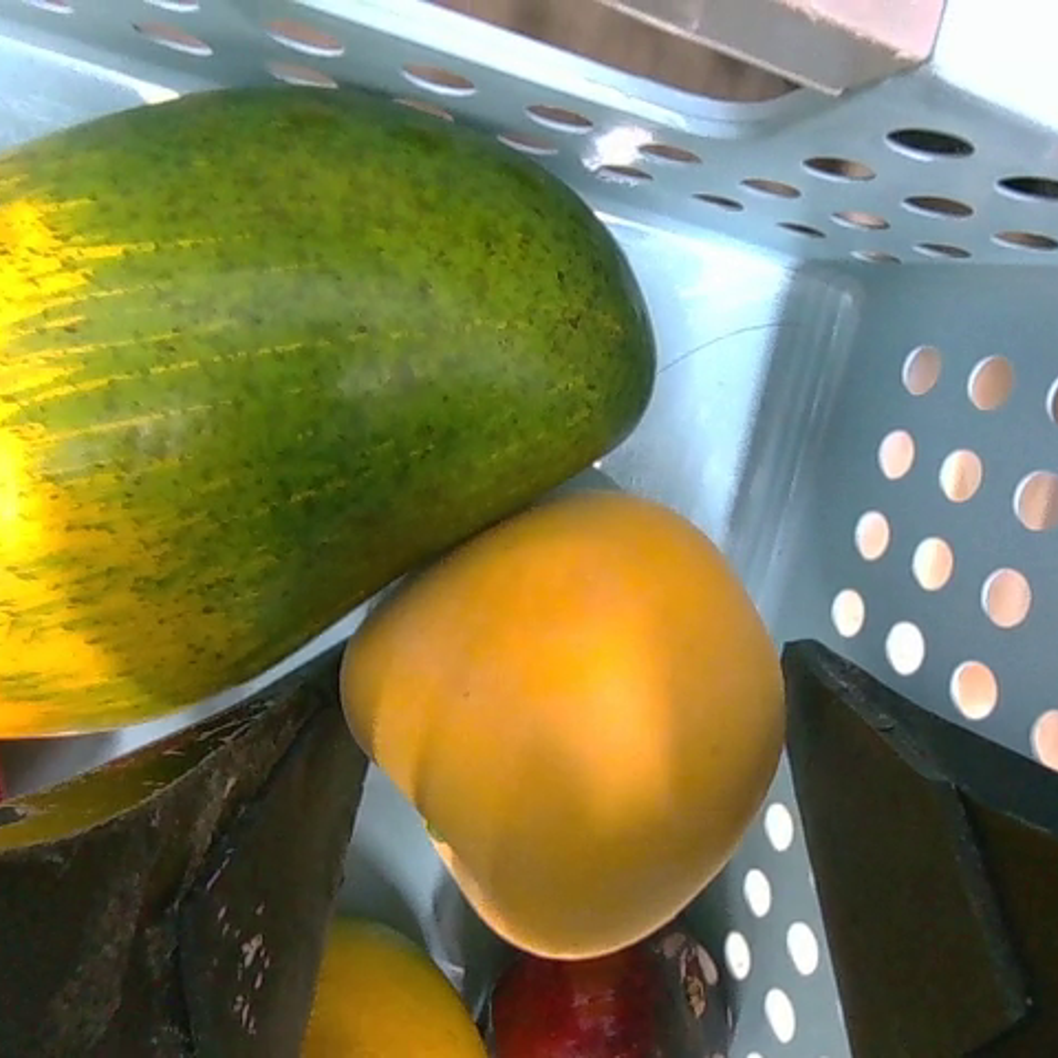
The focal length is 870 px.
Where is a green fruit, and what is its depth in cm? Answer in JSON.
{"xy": [241, 347], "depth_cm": 8.4}
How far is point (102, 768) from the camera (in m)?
0.089
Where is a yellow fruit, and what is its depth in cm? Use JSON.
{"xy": [565, 693], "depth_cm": 9.7}
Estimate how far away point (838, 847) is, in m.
0.114
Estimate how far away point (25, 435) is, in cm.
7.8
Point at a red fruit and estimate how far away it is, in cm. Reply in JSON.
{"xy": [649, 1001], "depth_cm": 14.7}
